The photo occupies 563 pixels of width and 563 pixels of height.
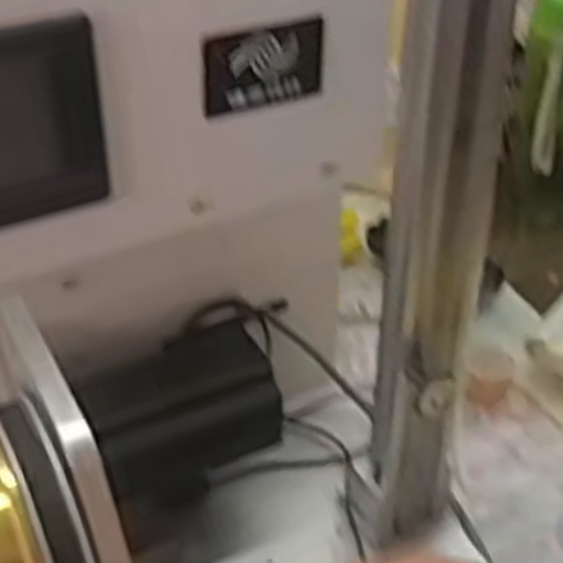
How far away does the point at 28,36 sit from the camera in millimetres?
386

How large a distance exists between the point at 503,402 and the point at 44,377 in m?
0.37

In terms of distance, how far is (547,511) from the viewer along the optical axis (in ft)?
1.92

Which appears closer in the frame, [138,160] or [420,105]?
[420,105]

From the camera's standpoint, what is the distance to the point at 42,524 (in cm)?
34.4

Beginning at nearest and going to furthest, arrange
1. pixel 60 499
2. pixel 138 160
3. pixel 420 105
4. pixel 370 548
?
1. pixel 60 499
2. pixel 420 105
3. pixel 138 160
4. pixel 370 548

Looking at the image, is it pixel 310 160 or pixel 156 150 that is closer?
pixel 156 150

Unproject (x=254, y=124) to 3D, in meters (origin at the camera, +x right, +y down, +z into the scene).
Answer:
(-0.012, -0.071, 0.456)

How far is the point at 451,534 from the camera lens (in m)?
0.55

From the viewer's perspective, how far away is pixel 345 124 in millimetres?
480

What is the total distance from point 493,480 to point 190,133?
0.967 feet

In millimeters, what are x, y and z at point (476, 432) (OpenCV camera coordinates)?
(122, 94, 629)

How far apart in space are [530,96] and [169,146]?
1.319 feet

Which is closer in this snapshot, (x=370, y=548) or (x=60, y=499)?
(x=60, y=499)

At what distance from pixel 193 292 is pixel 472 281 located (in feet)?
0.47

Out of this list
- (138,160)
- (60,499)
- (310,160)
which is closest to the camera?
(60,499)

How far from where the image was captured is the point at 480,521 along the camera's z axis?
1.864 feet

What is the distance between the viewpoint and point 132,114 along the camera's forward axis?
425 mm

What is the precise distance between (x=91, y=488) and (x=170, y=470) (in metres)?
0.21

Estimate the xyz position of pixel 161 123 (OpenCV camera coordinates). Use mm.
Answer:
(-51, -68, 433)

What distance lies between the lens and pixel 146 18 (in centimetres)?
40.4

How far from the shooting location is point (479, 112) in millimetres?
393
